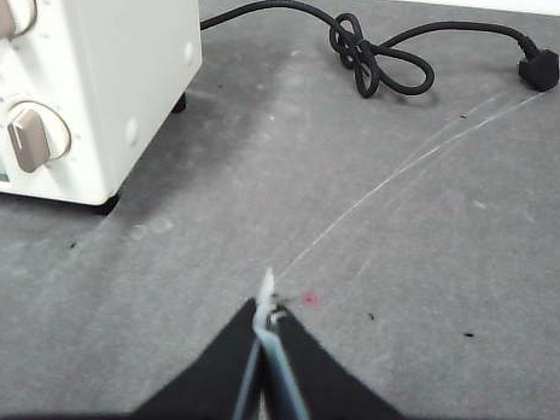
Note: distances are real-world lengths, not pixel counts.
Input: Measure how far the spot at pixel (x=92, y=15) and the spot at pixel (x=243, y=326) are from each other.
Output: Roughly 22.6 cm
Input: between the spot at pixel (x=243, y=326) and the spot at pixel (x=92, y=15) which is further from camera
Output: The spot at pixel (x=92, y=15)
Input: Okay, the spot at pixel (x=290, y=241) versus the spot at pixel (x=455, y=75): which one's closer to the camera?
Output: The spot at pixel (x=290, y=241)
Input: Give me the range from the camera to the spot at pixel (x=237, y=215).
Output: Roughly 37.1 cm
Input: camera to the spot at pixel (x=494, y=239) distance pls
Output: Roughly 36.1 cm
Input: Is the spot at pixel (x=165, y=74) nearer than 20 cm to the camera or not?
Output: Nope
